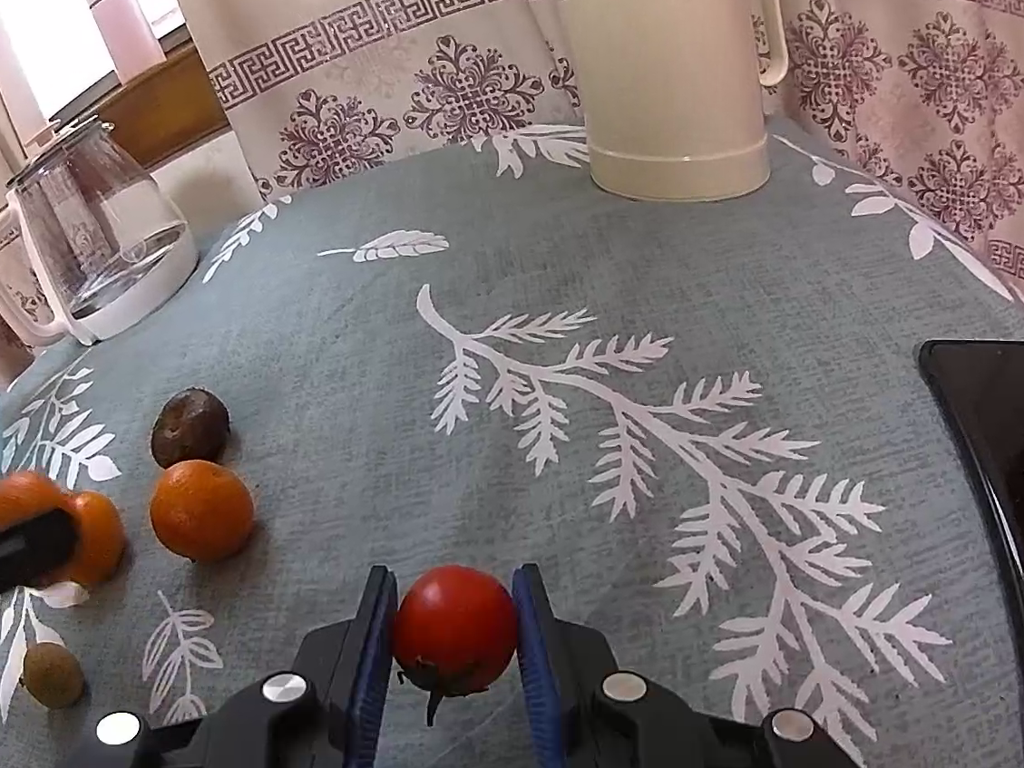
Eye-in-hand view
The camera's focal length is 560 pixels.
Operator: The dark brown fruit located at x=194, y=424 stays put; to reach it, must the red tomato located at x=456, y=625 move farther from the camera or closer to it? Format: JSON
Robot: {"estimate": "farther"}
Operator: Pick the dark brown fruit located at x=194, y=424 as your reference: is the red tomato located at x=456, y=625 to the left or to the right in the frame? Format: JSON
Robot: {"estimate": "right"}
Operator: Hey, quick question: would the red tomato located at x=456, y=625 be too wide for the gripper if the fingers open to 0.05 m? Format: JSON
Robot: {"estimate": false}
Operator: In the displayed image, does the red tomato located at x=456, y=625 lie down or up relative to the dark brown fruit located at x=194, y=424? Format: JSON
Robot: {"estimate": "down"}
